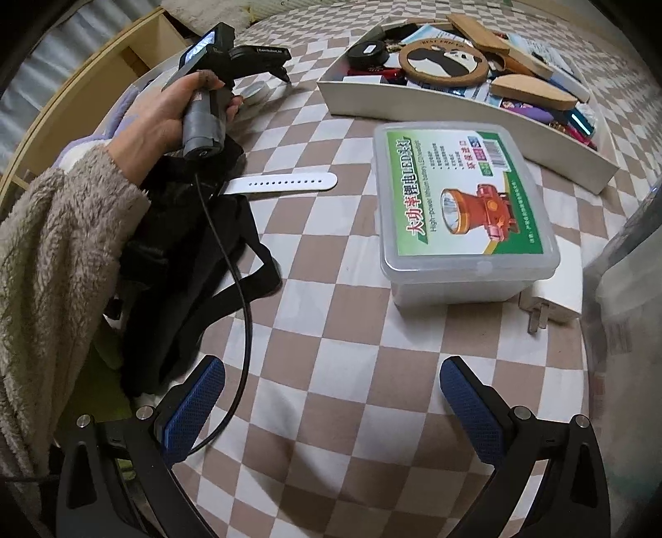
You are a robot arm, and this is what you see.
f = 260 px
plastic box position in the image: [464, 207]
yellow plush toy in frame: No.
sensor-to-white tray at pixel [455, 104] distance: 6.3 in.
estimated 3D distance, the point at [250, 486] to the point at [393, 348]: 6.1 in.
Distance (the point at [228, 375], the point at [539, 277]): 8.4 in.
watch strap (x, y): [286, 183]
